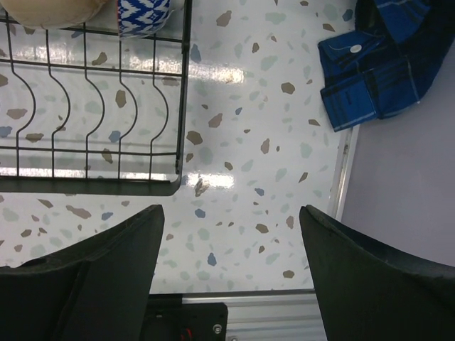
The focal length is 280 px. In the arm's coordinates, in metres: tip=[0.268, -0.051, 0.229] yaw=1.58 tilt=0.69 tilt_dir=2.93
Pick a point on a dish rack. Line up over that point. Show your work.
Dish rack: at (94, 102)
Going straight down, the gripper lands at: (202, 153)
Offset right in the picture ≈ -0.124 m
Offset up in the picture ≈ 0.064 m
Picture right, in the arm's axes = (cos(yaw), sin(yaw)) = (cos(1.58), sin(1.58)) = (-0.009, 1.000)
Picture up, in the arm's axes = (-sin(yaw), cos(yaw)) = (-1.000, -0.009)
Move = offset right × picture right + offset up × picture up = -0.124 × (-0.009, 1.000) + 0.064 × (-1.000, -0.009) = (-0.063, -0.125) m
Goal = tip + move = (0.268, -0.051) + (-0.063, -0.125) = (0.205, -0.176) m
Length of the move = √((-0.063)² + (-0.125)²) = 0.140 m
Already lined up (within 0.02 m)? 0.140 ≥ 0.02, so no
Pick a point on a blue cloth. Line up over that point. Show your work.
Blue cloth: at (381, 67)
Going straight down, the gripper lands at: (202, 153)
Offset right in the picture ≈ 0.213 m
Offset up in the picture ≈ 0.106 m
Picture right, in the arm's axes = (cos(yaw), sin(yaw)) = (cos(1.58), sin(1.58)) = (-0.009, 1.000)
Picture up, in the arm's axes = (-sin(yaw), cos(yaw)) = (-1.000, -0.009)
Move = offset right × picture right + offset up × picture up = 0.213 × (-0.009, 1.000) + 0.106 × (-1.000, -0.009) = (-0.108, 0.212) m
Goal = tip + move = (0.268, -0.051) + (-0.108, 0.212) = (0.160, 0.161) m
Length of the move = √((-0.108)² + 0.212²) = 0.238 m
Already lined up (within 0.02 m)? 0.238 ≥ 0.02, so no
